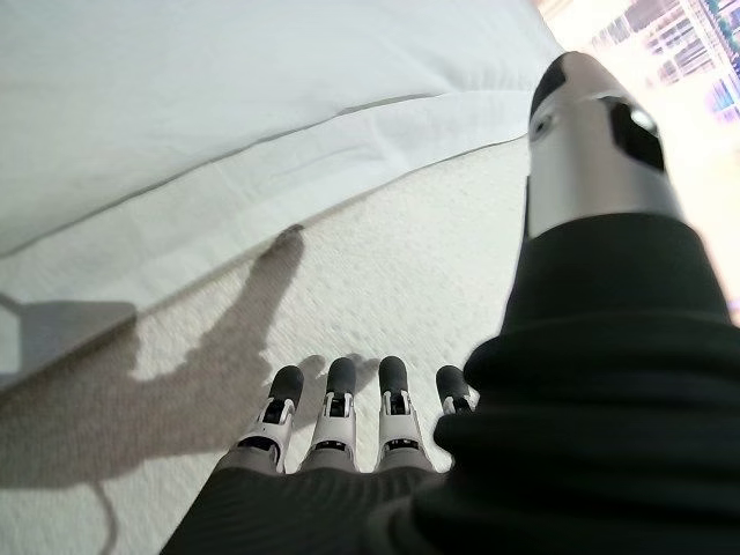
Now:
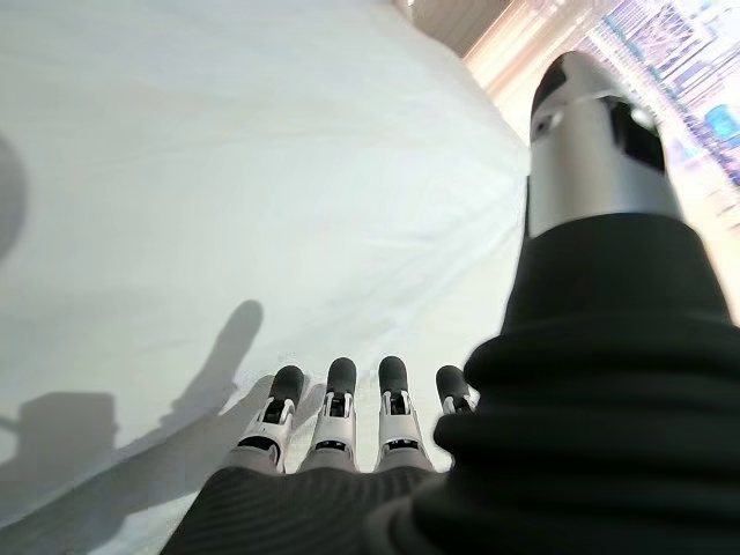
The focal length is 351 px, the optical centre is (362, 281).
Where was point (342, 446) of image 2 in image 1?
on the gripper
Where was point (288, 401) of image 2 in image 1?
on the gripper
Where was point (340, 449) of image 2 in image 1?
on the gripper
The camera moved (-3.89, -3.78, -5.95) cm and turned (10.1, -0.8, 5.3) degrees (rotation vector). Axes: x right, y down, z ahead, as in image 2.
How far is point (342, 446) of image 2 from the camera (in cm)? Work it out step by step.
In image 1: it moves with the camera, so can't triangulate
Depth ≈ 10.2 cm
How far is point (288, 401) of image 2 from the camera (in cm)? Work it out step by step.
In image 1: it moves with the camera, so can't triangulate
Depth ≈ 11.7 cm
